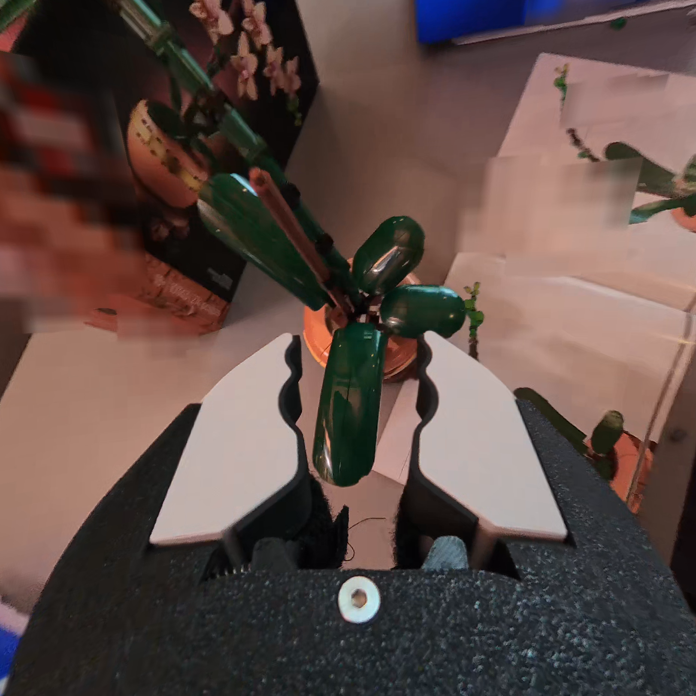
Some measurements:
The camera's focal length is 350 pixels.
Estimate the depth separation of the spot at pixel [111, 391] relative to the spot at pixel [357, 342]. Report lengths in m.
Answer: about 0.13 metres
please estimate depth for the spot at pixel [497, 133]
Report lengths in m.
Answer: about 0.30 metres
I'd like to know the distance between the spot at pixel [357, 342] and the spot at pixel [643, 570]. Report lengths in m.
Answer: about 0.15 metres
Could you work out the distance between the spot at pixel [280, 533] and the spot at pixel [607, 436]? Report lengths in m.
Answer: about 0.26 metres
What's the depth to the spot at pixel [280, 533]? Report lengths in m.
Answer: about 0.07 metres
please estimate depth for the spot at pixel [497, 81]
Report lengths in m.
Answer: about 0.31 metres
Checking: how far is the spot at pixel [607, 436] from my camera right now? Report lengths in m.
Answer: about 0.24 metres
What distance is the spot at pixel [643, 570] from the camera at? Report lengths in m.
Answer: about 0.05 metres
